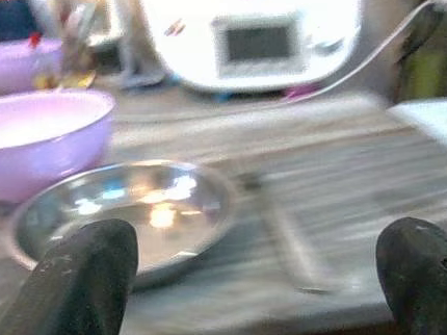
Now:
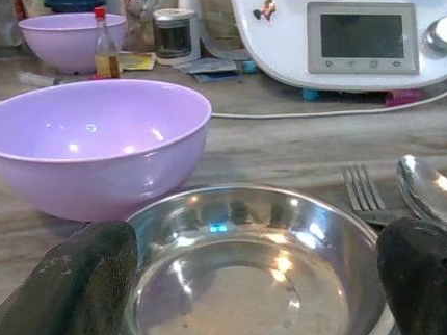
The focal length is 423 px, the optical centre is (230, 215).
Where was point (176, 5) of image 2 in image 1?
[107, 31]
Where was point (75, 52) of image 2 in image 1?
[16, 77]
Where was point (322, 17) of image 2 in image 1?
[224, 31]
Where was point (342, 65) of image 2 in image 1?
[244, 69]
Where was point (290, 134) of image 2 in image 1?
[198, 129]
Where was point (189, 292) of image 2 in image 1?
hidden
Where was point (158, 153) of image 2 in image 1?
[61, 139]
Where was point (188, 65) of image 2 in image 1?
[122, 80]
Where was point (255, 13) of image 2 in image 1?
[165, 31]
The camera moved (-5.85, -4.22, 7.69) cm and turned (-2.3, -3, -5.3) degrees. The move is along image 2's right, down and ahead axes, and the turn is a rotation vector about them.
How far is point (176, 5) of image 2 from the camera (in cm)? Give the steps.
In image 1: (107, 31)
Lens distortion: small
With the camera's turn undone = (107, 31) rotated by (2.3, 3, 5.3) degrees = (147, 3)
Shift in x = 147 - 176 = -29 px
Pixels from centre = 147 - 230 = -83 px
Depth = (focal length · move right - pixels from centre · move ahead) / shift = (423 · (-5.85) - (-83) · 7.69) / (-29) = (-2474.55 - (-638.27)) / (-29) = -1836.28 / (-29) = 63.3 cm
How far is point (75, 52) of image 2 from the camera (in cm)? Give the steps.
In image 1: (16, 77)
Lens distortion: small
With the camera's turn undone = (16, 77) rotated by (2.3, 3, 5.3) degrees = (54, 43)
Shift in x = 54 - 75 = -21 px
Pixels from centre = 54 - 230 = -176 px
Depth = (focal length · move right - pixels from centre · move ahead) / shift = (423 · (-5.85) - (-176) · 7.69) / (-21) = (-2474.55 - (-1353.44)) / (-21) = -1121.11 / (-21) = 53.4 cm
